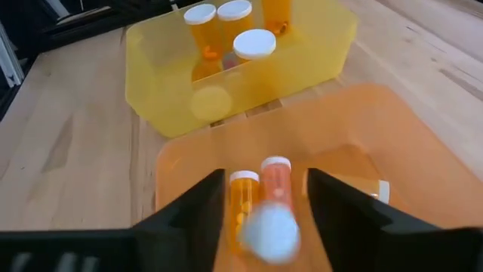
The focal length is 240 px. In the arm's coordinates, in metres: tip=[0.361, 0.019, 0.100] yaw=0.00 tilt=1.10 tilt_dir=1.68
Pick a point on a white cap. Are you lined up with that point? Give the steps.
White cap: pixel (255, 42)
Where the gripper would land if lowered vertically: (288, 249)
Offset right in the image ≈ -0.008 m
Offset up in the image ≈ 0.177 m
Image right, in the arm's axes = (cos(yaw), sin(yaw)) = (cos(0.00), sin(0.00)) = (1.000, 0.000)
Image up, in the arm's axes = (-sin(yaw), cos(yaw)) = (0.000, 1.000)
Move = offset right × image right + offset up × image up = -0.008 × (1.000, 0.000) + 0.177 × (0.000, 1.000) = (-0.008, 0.177) m
Target = tip + move = (0.361, 0.019) + (-0.008, 0.177) = (0.353, 0.196) m
Length of the move = √((-0.008)² + 0.177²) = 0.177 m
Lined up (within 0.02 m)? 0.177 ≥ 0.02, so no
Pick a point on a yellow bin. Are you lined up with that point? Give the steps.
Yellow bin: pixel (182, 104)
Where the gripper would land if lowered vertically: (288, 249)
Offset right in the image ≈ -0.088 m
Offset up in the image ≈ 0.127 m
Image right, in the arm's axes = (cos(yaw), sin(yaw)) = (cos(0.00), sin(0.00)) = (1.000, 0.000)
Image up, in the arm's axes = (-sin(yaw), cos(yaw)) = (0.000, 1.000)
Move = offset right × image right + offset up × image up = -0.088 × (1.000, 0.000) + 0.127 × (0.000, 1.000) = (-0.088, 0.127) m
Target = tip + move = (0.361, 0.019) + (-0.088, 0.127) = (0.273, 0.146) m
Length of the move = √((-0.088)² + 0.127²) = 0.155 m
Lined up (within 0.02 m)? 0.155 ≥ 0.02, so no
